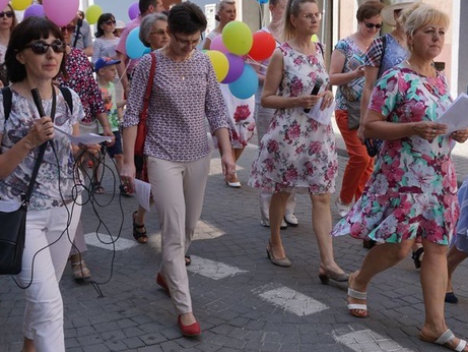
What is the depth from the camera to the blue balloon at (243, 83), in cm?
739.1
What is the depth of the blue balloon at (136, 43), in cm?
809.4
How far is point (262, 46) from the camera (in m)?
7.355
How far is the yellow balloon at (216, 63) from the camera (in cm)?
699.0
